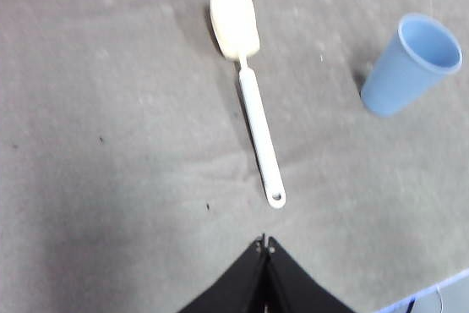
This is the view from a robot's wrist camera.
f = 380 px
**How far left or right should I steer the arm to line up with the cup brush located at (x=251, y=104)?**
0.6 in to the left

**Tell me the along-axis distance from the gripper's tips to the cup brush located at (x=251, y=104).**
12.4 in

